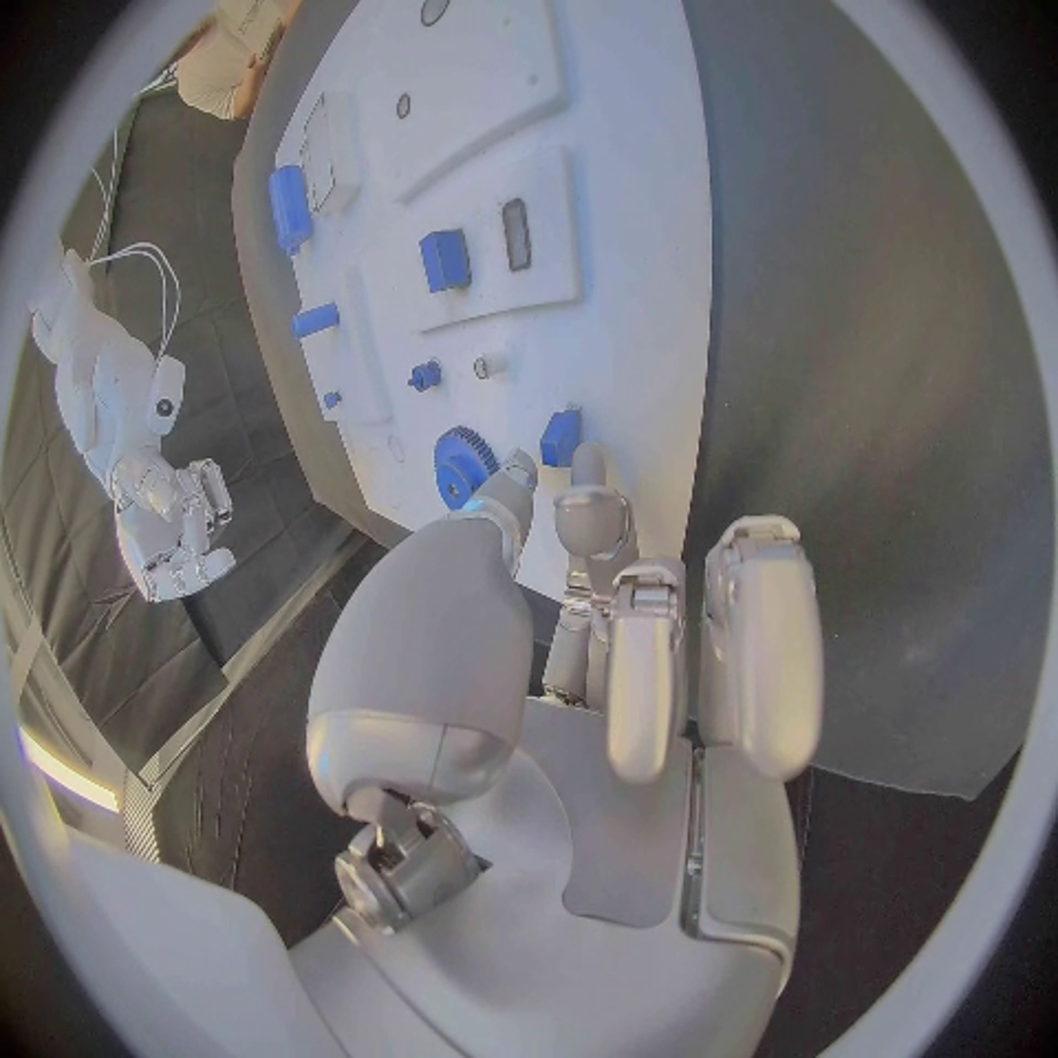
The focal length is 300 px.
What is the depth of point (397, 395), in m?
0.219
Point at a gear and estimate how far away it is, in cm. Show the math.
Pixel: (459, 463)
Endpoints: (438, 486), (482, 439)
Size in the image = √((482 - 438)² + (486 - 439)²) = 64 px
Actual size ≈ 4.4 cm
Depth = focal length × actual size / size in the image = 300 × 4.4 / 64 = 20.6 cm
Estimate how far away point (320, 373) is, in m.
0.257
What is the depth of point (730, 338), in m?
0.090
